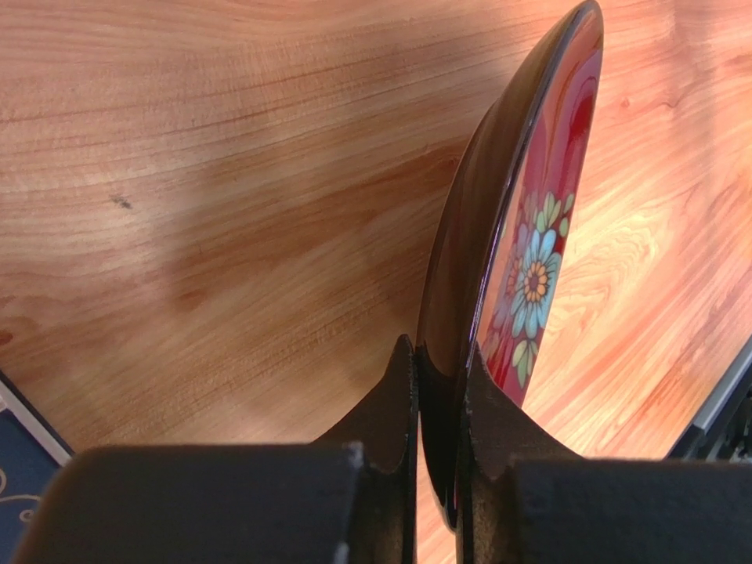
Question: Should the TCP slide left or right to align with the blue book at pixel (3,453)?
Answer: left

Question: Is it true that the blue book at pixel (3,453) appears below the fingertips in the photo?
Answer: yes

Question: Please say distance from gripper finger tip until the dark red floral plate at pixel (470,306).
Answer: 39 mm

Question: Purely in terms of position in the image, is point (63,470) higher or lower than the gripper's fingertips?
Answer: lower

